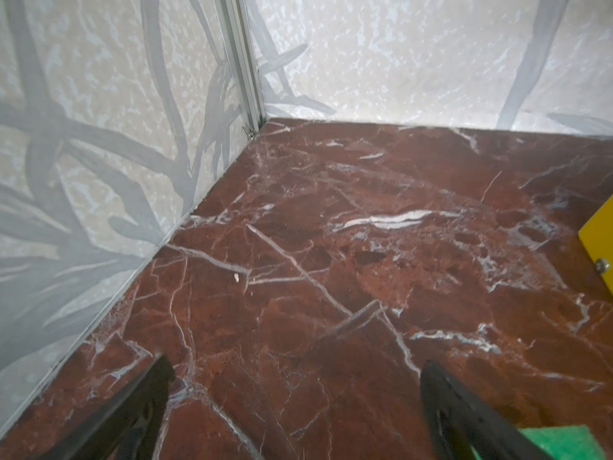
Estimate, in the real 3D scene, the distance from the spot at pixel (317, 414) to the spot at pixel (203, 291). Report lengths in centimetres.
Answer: 13.3cm
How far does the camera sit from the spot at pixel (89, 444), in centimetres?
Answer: 5.8cm
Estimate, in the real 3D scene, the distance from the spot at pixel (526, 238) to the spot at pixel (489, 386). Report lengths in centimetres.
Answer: 13.5cm
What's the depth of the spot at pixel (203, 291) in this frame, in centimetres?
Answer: 22.9cm
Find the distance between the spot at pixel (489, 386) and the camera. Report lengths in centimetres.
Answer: 16.6cm
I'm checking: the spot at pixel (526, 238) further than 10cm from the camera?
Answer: yes
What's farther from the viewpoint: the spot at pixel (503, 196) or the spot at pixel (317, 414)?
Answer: the spot at pixel (503, 196)
